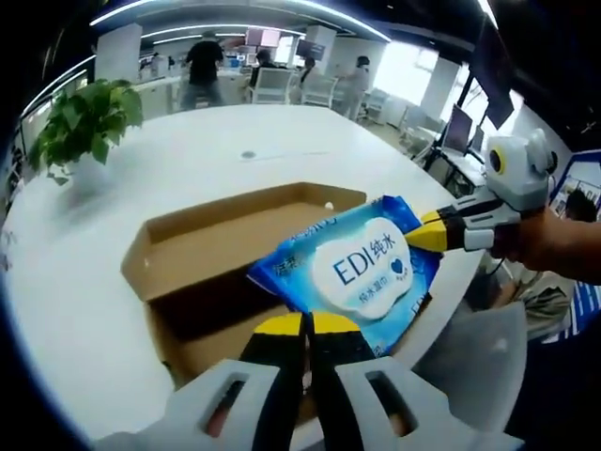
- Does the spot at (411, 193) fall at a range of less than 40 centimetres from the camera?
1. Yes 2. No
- 2
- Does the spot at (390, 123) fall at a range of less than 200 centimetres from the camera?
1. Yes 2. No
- 2
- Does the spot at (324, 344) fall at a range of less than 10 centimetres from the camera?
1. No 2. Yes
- 2
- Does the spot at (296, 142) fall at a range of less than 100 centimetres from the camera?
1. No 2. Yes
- 2
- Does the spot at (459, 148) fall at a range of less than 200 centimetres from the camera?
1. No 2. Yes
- 2
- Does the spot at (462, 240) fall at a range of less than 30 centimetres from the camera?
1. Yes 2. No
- 1
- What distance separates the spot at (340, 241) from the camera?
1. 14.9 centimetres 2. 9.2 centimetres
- 1
